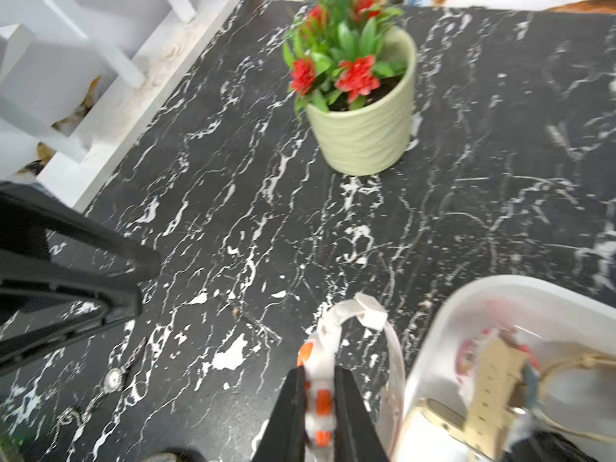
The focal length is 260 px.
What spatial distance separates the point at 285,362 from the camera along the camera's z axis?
0.248 metres

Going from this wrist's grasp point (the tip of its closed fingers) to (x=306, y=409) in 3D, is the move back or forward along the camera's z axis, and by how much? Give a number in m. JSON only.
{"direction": "back", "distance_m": 0.020}

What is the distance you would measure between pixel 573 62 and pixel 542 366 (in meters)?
0.292

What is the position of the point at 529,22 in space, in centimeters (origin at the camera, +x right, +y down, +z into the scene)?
(26.3, -23.0, 29.3)

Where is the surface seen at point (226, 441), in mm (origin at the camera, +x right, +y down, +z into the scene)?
(-73, 180, 240)

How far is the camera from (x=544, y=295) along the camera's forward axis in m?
0.150

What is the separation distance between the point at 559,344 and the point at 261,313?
0.817ft

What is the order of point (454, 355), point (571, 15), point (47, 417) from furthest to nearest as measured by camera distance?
point (47, 417) > point (571, 15) > point (454, 355)

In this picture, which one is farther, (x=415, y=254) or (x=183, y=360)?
(x=183, y=360)

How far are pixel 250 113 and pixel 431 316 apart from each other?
0.348 m

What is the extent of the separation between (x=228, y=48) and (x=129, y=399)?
505mm

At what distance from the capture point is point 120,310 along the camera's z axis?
0.130 meters

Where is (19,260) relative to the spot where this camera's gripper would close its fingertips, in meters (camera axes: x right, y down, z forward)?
(-0.123, -0.041, 0.014)

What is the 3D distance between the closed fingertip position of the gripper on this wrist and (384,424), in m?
0.029

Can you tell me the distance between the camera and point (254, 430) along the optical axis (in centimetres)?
23.6

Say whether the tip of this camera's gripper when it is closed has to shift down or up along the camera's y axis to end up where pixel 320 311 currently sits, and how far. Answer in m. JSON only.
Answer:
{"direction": "down", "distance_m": 0.022}

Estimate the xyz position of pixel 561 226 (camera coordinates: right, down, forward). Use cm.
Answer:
(22.0, -0.3, 21.2)

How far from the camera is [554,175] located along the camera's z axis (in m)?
0.227

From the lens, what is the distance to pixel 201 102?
0.438 m

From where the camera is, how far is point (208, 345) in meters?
0.280

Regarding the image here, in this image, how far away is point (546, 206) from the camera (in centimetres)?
22.1

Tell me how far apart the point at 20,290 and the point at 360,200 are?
9.86 inches

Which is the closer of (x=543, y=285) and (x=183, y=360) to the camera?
(x=543, y=285)

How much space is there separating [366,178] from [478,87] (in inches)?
6.26

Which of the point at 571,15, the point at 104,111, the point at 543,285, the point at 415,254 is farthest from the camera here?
the point at 104,111

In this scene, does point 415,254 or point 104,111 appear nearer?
point 415,254

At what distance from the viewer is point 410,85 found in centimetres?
20.6
